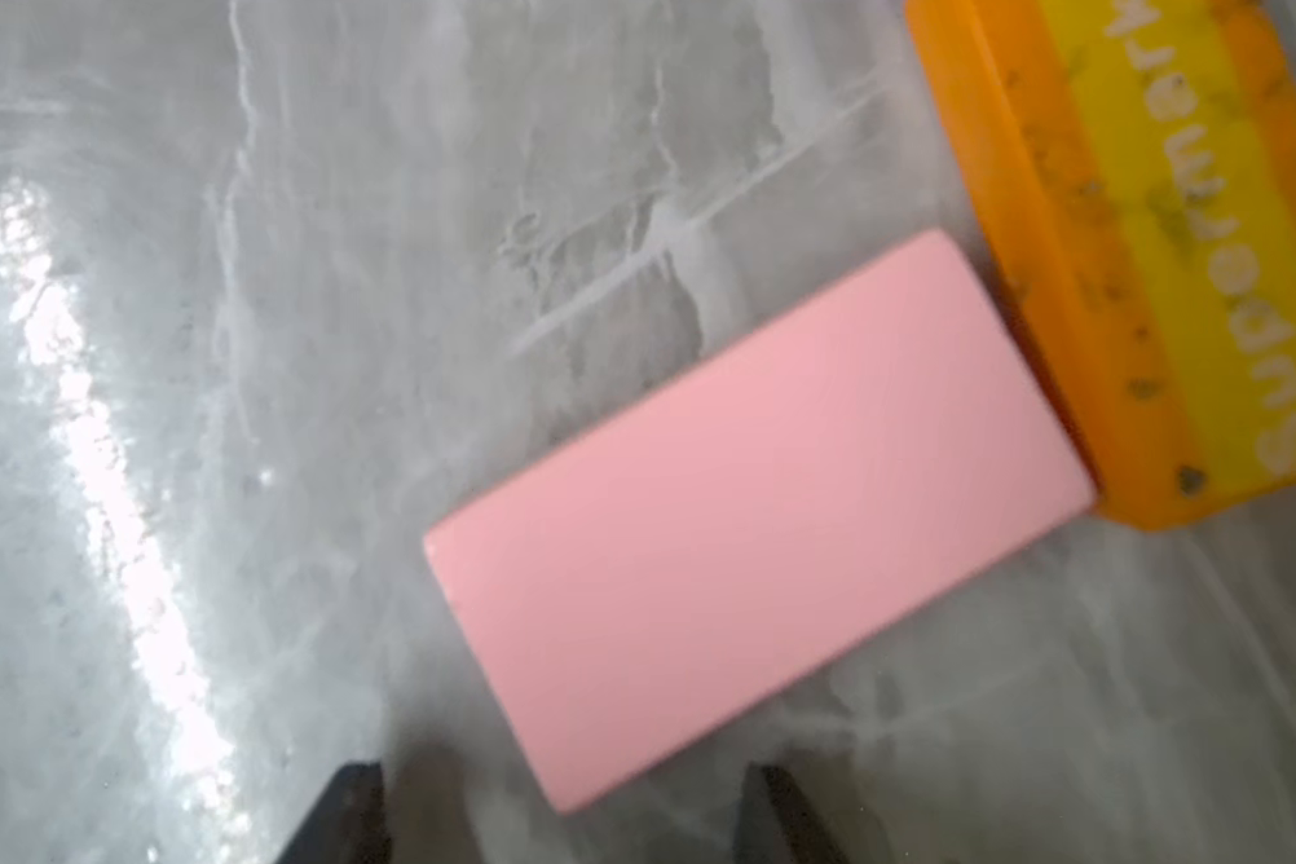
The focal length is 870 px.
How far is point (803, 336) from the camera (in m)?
0.09
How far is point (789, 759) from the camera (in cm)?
9.8
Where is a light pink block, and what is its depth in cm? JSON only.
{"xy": [756, 515], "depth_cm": 8.5}
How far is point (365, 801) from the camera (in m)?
0.09
